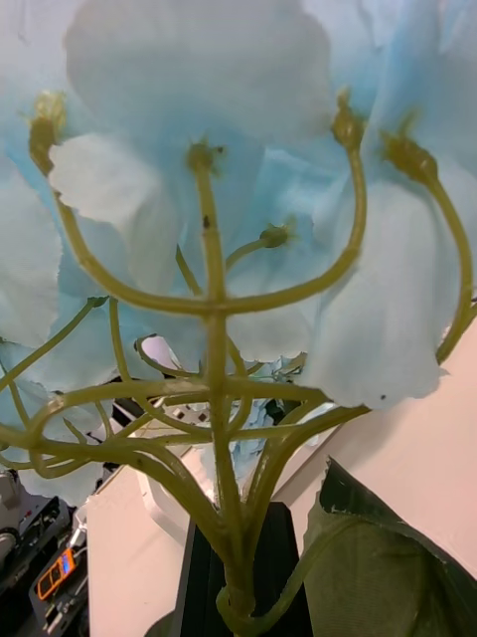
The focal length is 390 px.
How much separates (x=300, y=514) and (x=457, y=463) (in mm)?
194

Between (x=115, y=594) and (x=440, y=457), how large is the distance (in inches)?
20.36

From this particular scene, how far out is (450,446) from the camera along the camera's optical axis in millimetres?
428

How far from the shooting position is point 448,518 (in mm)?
378

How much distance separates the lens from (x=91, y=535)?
0.746 metres

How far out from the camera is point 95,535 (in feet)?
2.424

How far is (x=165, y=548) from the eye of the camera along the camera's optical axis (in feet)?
1.951

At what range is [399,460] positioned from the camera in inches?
17.92

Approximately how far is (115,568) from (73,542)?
1.441m

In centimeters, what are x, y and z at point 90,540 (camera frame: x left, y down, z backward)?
(27.2, 42.1, -73.8)

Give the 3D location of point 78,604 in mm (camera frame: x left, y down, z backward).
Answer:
(625, 1145, -1553)

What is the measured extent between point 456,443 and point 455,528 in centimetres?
9.2

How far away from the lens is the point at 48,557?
198.7 cm

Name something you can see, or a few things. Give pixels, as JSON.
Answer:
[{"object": "held blue flower", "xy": [229, 200]}]

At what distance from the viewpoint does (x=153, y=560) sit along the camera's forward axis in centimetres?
59.3
